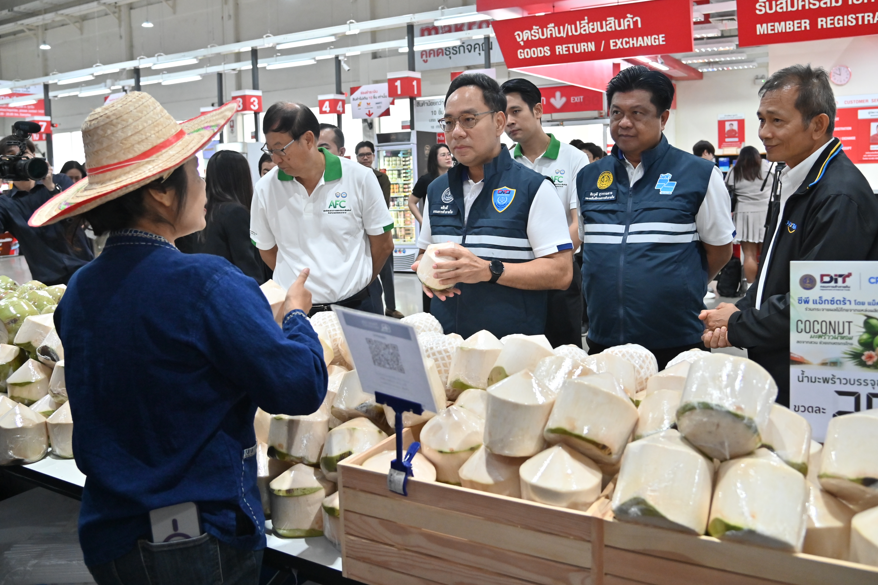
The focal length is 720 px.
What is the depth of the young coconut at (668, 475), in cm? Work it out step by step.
Endpoints: (675, 430), (657, 527)
Physical size ≈ 13.4 cm
Size in pixels = √((675 - 657)² + (527 - 430)²) = 99 px
Distance = focal length × physical size / size in pixels = 720 × 13.4 / 99 = 97.5 cm
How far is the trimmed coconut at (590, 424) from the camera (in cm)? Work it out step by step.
Endpoints: (610, 373), (577, 450)
Physical size ≈ 12.0 cm
Size in pixels = √((610 - 577)² + (450 - 373)²) = 84 px
Distance = focal length × physical size / size in pixels = 720 × 12.0 / 84 = 102.9 cm
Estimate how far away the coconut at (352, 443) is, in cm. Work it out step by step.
Endpoints: (320, 467), (372, 422)
Physical size ≈ 12.7 cm
Size in pixels = √((372 - 320)² + (467 - 422)²) = 69 px
Distance = focal length × physical size / size in pixels = 720 × 12.7 / 69 = 132.5 cm
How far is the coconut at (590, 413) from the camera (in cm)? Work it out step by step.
Endpoints: (610, 373), (577, 450)
Physical size ≈ 12.0 cm
Size in pixels = √((610 - 577)² + (450 - 373)²) = 84 px
Distance = focal length × physical size / size in pixels = 720 × 12.0 / 84 = 102.9 cm
